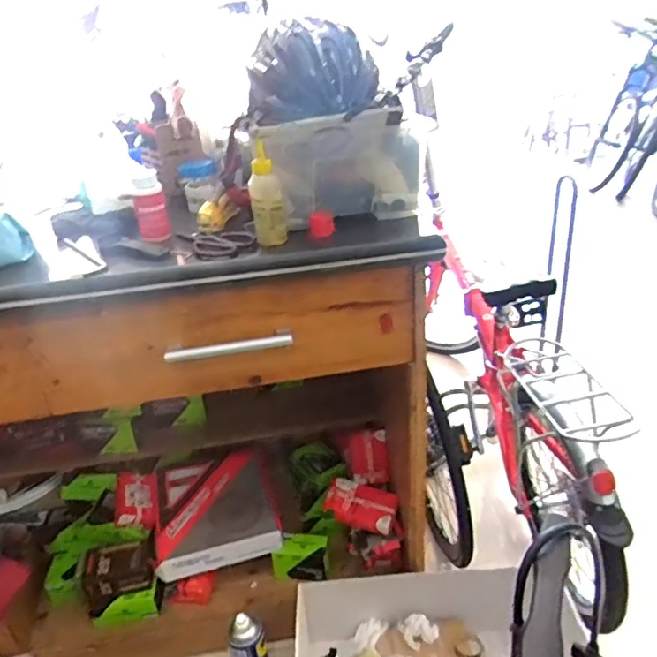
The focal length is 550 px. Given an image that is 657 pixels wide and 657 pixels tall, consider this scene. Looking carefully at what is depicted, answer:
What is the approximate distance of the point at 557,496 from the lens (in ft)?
3.813

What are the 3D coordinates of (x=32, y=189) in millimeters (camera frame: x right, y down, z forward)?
(-600, -282, 1121)

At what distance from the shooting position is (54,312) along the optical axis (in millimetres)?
768

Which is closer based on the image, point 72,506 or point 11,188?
point 11,188

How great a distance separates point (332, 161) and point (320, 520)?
32.01 inches

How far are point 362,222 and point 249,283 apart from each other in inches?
7.83

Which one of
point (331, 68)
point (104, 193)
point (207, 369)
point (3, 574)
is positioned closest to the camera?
point (331, 68)

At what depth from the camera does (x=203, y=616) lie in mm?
1134

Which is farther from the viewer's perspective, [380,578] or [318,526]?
[318,526]

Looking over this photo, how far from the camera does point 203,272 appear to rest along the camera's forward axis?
2.520 ft

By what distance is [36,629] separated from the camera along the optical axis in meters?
1.079

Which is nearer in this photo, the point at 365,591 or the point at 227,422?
the point at 365,591

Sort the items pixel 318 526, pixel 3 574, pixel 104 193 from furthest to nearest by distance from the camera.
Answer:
1. pixel 318 526
2. pixel 3 574
3. pixel 104 193

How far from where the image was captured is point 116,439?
3.790 ft

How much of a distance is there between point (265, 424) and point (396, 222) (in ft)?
2.095

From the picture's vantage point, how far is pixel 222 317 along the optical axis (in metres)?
0.803

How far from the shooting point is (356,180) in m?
0.824

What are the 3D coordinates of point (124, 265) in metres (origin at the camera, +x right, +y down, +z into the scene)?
(-0.280, -0.086, 0.757)

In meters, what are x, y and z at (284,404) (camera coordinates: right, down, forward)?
(-0.101, 0.177, 1.281)

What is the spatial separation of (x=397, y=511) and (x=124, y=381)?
60.8 centimetres

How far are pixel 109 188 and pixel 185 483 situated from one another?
66.2 centimetres

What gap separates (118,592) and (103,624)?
0.226 feet

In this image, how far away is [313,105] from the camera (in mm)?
767
